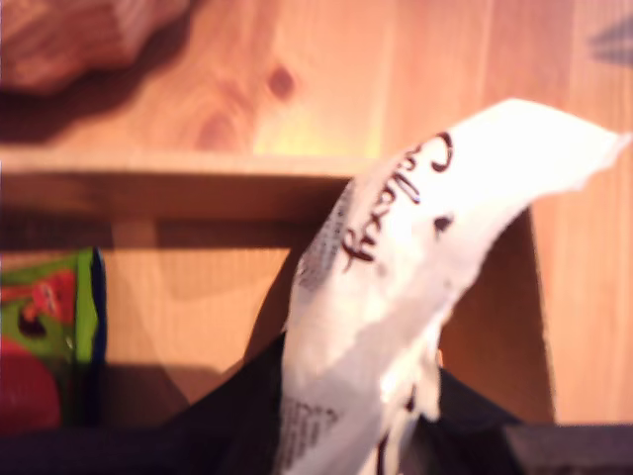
Estimate the distance between the camera and the Galaxy bag seen at x=415, y=278. Reply in plain English.
The depth of the Galaxy bag seen at x=415, y=278 is 8.4 cm.

Camera distance of the point at x=216, y=129? Reply in plain English.
Looking through the camera, the point at x=216, y=129 is about 17.2 cm away.

